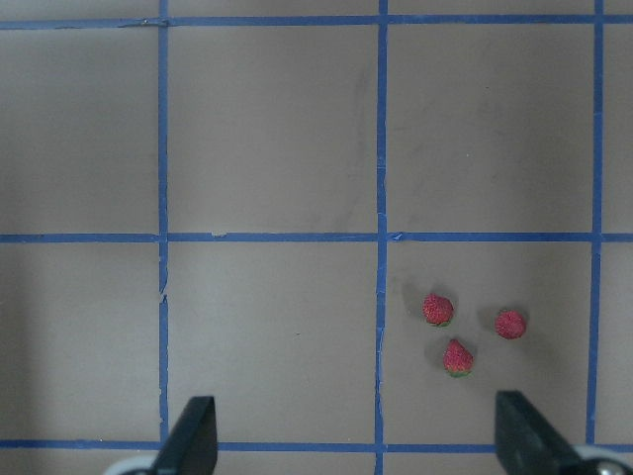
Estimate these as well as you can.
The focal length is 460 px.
I want to know how far the spot at (201,370) is from the camera. [meters] Digits only. -> 0.519
Distance of the spot at (120,263) from the lens? [meters] Digits only. -> 0.516
what depth is the spot at (344,280) at
[meters] Digits only. -> 0.512
